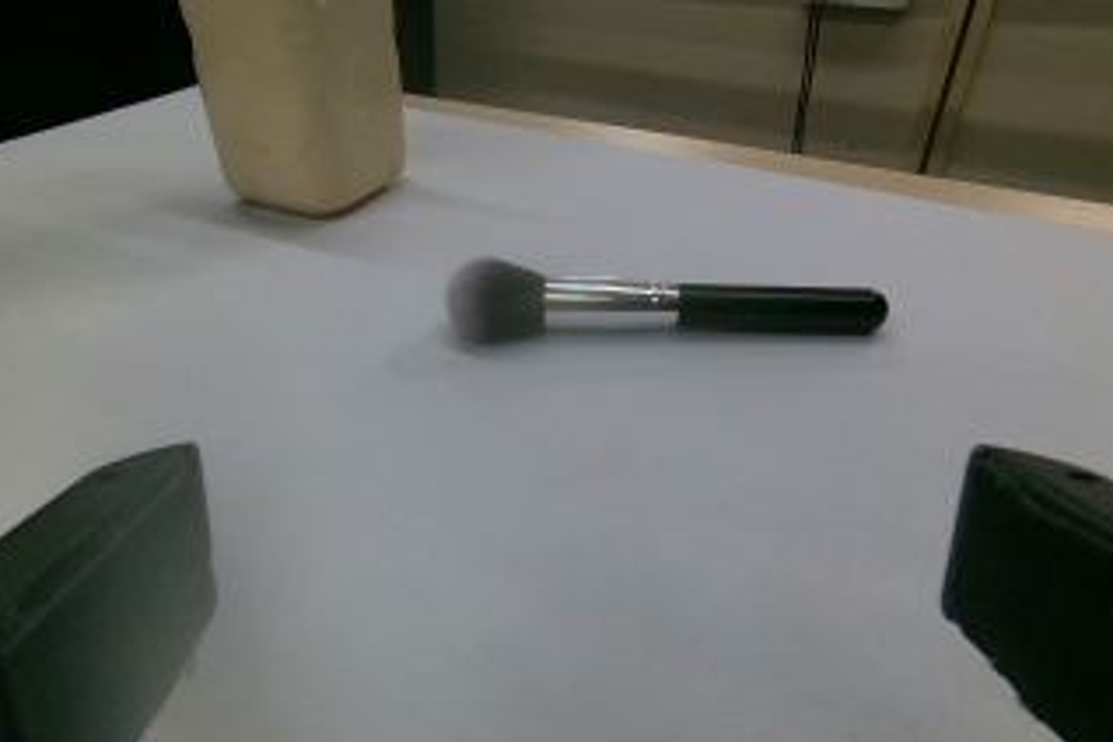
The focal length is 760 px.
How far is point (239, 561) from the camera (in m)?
0.21
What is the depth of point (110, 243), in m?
0.38
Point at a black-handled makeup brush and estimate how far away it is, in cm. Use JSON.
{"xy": [505, 295], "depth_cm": 28.1}
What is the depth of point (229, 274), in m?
0.35
